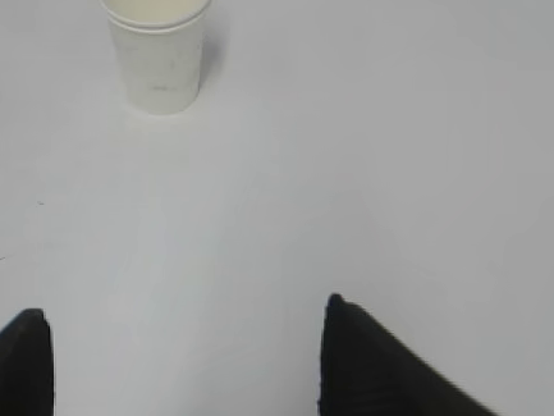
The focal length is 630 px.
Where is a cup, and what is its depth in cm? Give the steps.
Position in the image: (154, 32)
Edge pixels: (114, 46), (205, 20)
Span in the image = sqrt((205 - 114)**2 + (46 - 20)**2) = 95 px
True span ~ 6.1 cm
Depth = focal length * true span / span in the image = 630 * 6.1 / 95 = 40.5 cm
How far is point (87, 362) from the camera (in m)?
0.34
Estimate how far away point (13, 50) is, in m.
0.49
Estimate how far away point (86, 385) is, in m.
0.34
